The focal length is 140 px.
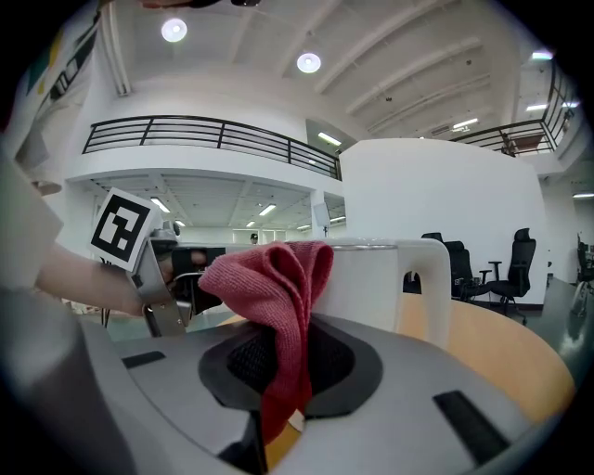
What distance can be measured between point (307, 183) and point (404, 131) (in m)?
6.04

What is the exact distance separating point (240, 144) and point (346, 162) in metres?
2.71

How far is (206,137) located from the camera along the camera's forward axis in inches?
81.54

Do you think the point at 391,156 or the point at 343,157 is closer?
the point at 391,156

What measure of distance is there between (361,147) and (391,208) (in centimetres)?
179.5

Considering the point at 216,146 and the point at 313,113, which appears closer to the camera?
the point at 216,146

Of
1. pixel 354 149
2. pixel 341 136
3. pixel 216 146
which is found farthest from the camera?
pixel 341 136

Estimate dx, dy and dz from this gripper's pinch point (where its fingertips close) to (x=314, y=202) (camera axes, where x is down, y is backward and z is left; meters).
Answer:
(-1.006, -3.108, -0.483)

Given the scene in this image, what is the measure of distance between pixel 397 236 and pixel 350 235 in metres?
1.20

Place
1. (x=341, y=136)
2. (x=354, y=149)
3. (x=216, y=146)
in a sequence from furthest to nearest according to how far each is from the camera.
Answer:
(x=341, y=136), (x=354, y=149), (x=216, y=146)

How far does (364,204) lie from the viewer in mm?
3074

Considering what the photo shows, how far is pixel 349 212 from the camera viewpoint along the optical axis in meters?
3.46

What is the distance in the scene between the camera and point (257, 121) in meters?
2.66

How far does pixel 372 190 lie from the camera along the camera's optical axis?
112.59 inches

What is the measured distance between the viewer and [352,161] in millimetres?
3244

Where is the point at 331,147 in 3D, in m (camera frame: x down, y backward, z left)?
(-4.228, -5.424, -1.679)

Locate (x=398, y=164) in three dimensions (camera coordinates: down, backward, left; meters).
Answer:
(-1.618, -2.276, -2.154)

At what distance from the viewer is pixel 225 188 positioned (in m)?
3.03

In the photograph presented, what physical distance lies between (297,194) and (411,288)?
10.841ft

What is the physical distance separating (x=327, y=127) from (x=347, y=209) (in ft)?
10.30

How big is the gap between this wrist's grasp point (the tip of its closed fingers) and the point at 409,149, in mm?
3573

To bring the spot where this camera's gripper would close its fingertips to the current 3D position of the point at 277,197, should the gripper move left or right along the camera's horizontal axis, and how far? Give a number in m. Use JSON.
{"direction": "left", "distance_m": 0.445}

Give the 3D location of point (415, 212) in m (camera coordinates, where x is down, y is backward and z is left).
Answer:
(-0.568, -2.123, -2.275)

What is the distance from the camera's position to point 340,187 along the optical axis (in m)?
3.50

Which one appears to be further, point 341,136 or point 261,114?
point 341,136

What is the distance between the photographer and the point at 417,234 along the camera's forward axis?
6.926 feet
